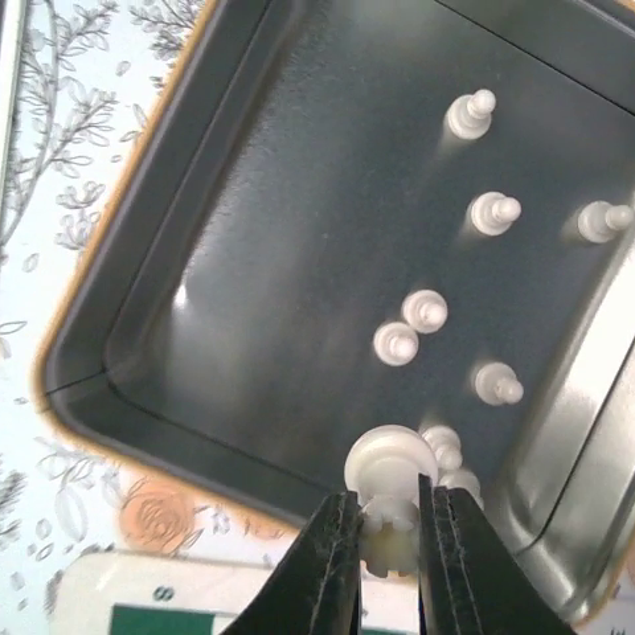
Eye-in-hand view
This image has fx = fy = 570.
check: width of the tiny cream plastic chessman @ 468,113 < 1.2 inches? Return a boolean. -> true
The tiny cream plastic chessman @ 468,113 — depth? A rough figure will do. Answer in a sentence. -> The distance between the lens and the tiny cream plastic chessman @ 468,113 is 20 centimetres.
